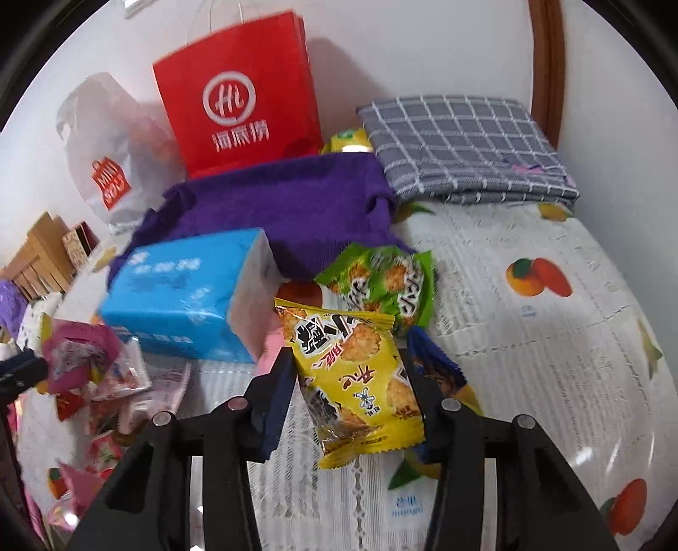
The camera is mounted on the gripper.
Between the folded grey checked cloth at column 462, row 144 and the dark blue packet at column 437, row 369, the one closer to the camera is the dark blue packet.
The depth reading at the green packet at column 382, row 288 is 168 millimetres.
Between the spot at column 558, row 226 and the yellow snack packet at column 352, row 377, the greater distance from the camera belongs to the spot at column 558, row 226.
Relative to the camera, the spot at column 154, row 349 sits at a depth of 179 millimetres.
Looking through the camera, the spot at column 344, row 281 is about 172 millimetres away.
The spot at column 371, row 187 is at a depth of 251 millimetres.
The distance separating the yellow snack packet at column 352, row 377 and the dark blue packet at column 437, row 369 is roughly 80 millimetres.
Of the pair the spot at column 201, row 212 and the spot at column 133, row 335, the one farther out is the spot at column 201, row 212.
